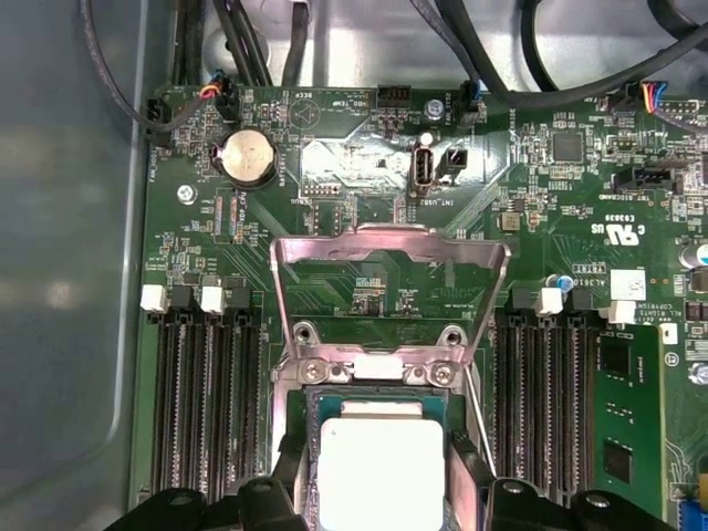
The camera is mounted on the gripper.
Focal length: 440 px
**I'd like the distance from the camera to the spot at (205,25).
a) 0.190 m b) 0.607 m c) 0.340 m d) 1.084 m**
a

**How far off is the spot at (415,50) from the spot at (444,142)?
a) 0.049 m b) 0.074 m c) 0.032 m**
a

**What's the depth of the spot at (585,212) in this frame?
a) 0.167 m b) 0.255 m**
a

